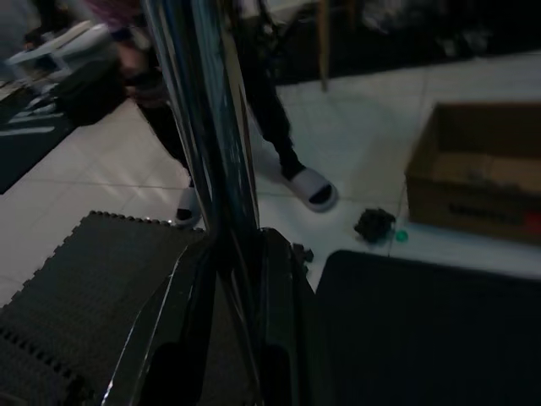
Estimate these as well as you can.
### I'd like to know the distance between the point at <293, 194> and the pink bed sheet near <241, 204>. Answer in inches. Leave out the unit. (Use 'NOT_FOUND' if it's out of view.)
NOT_FOUND

### Point to a white slipper, then give the depth in inches. (Use 'NOT_FOUND' if it's out of view.)
<310, 189>, 37.7 inches

### how far apart the point at <7, 324> and the point at <311, 312>
Answer in inches. Leave out the unit.
52.1

### I'd like to know which is nearer the camera: the point at <175, 77> or the point at <379, 200>.
point at <175, 77>

